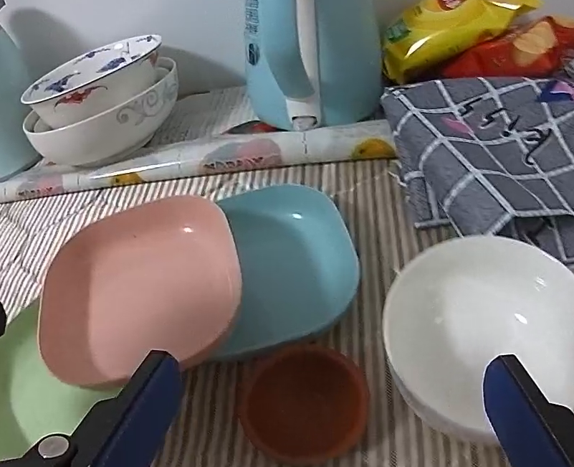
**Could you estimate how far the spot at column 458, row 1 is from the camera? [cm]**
39.8

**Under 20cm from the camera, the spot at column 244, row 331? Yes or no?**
no

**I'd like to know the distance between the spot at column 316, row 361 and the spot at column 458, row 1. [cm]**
39.0

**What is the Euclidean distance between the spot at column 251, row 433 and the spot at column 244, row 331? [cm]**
8.1

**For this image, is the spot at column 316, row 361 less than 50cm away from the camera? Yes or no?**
yes

